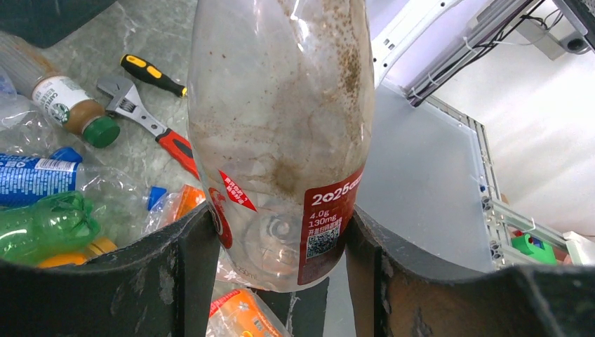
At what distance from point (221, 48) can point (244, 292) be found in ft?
1.033

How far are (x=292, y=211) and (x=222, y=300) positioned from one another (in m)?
0.275

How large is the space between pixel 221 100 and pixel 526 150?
1392 mm

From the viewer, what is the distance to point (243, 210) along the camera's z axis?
0.100 m

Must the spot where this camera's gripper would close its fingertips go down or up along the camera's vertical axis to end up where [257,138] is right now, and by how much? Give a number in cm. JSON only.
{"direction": "up", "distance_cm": 2.6}

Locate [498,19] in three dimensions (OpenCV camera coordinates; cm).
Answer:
(40.9, -30.6, 60.6)

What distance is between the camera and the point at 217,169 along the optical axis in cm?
9.1

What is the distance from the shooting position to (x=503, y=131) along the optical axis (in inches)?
41.83

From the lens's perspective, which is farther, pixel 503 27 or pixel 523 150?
pixel 523 150

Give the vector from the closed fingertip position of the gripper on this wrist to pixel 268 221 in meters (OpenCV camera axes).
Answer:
(-0.003, 0.000, -0.047)

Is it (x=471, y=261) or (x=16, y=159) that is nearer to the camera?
(x=16, y=159)

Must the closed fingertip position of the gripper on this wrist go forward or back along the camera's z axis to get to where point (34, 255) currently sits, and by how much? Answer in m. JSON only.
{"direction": "forward", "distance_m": 0.136}

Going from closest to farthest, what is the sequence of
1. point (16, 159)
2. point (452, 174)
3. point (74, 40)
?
point (16, 159) < point (74, 40) < point (452, 174)

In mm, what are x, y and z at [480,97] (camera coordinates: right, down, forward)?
(570, -227, 933)

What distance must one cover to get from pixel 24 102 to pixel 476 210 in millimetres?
847

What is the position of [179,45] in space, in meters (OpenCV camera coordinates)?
(-0.213, -0.229, 0.550)

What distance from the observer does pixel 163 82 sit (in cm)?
47.6

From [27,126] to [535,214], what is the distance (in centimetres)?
191.1

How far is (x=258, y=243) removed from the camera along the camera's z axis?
11.2 centimetres

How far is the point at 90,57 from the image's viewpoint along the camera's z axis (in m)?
0.461

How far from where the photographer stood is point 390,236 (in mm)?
97

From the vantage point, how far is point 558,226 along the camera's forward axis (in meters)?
1.534

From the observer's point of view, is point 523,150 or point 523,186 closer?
point 523,150

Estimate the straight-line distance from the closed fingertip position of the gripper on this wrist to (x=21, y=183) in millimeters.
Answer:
311

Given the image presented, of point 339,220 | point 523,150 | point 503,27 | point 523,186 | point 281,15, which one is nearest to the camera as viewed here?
point 281,15

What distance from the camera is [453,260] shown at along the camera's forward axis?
1.964ft

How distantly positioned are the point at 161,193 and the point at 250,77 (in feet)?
1.074
